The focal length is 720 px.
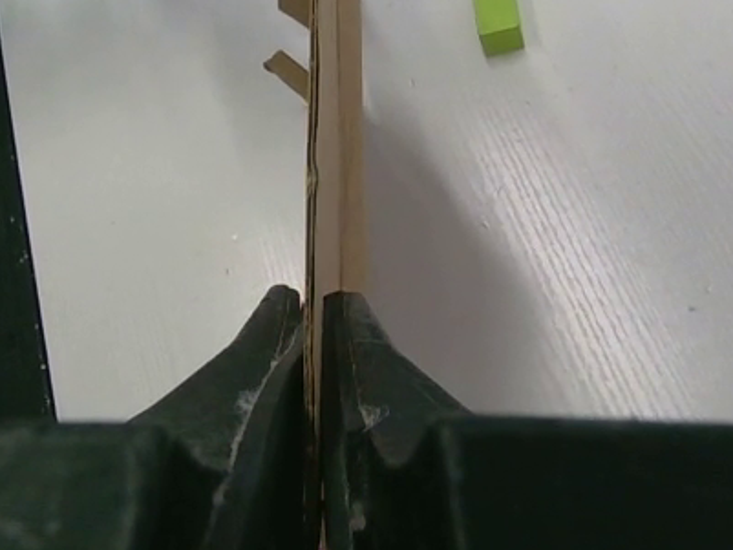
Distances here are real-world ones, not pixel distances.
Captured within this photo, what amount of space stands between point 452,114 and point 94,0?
1.091 ft

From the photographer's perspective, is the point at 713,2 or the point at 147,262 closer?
the point at 713,2

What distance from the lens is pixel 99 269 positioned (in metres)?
0.493

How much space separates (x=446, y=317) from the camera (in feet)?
1.344

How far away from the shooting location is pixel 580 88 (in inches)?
16.52

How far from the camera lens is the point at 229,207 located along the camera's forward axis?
473 mm

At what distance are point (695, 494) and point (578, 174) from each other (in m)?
0.395

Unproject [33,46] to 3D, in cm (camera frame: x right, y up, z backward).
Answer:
(-28.1, 19.2, -57.6)

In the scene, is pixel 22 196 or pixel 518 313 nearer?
pixel 518 313

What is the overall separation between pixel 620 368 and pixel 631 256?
0.059 metres

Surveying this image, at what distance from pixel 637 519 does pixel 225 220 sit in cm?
45.4

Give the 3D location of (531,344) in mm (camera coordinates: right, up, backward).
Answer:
(87, -36, -392)

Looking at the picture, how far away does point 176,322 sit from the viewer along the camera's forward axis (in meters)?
0.463

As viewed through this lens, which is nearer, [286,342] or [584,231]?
[286,342]

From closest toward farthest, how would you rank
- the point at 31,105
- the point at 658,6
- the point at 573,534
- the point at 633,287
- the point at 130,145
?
the point at 573,534 → the point at 633,287 → the point at 658,6 → the point at 130,145 → the point at 31,105

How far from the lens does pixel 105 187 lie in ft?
1.676

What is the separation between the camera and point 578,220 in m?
0.401

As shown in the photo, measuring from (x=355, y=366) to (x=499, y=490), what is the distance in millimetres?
67

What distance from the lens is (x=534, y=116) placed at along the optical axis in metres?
0.424

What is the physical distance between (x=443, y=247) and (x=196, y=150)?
193 millimetres

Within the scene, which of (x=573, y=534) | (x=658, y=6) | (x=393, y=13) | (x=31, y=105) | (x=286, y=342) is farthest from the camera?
(x=31, y=105)

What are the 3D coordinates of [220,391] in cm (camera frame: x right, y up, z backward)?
(-1.8, -1.4, -8.9)

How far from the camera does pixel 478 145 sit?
43.0 cm
